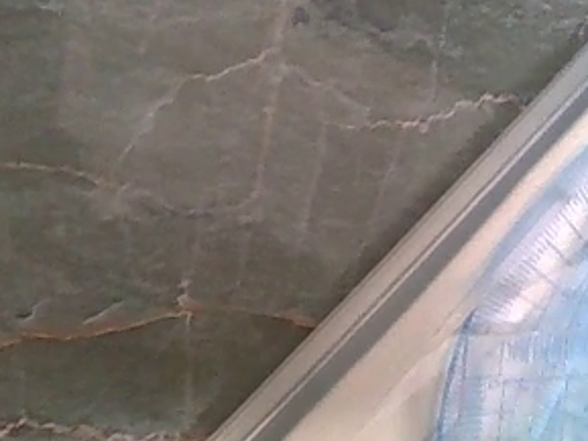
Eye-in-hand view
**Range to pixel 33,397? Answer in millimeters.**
89 mm

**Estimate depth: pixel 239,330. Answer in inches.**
3.9 in

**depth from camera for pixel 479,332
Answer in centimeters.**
11.4 cm

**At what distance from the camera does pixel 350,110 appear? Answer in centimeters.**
9.9 cm

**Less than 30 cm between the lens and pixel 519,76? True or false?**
true

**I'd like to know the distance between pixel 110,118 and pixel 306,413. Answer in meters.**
0.046 m

